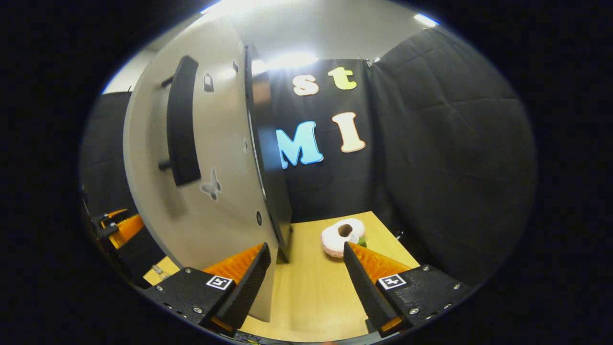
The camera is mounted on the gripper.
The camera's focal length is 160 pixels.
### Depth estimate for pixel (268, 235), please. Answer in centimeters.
Around 36.2 centimetres

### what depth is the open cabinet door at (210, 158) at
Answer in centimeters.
Around 17.8 centimetres

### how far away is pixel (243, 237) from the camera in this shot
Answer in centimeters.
Around 22.5 centimetres

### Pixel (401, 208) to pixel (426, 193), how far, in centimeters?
Around 22.7 centimetres

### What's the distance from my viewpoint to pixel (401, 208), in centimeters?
Around 82.0 centimetres

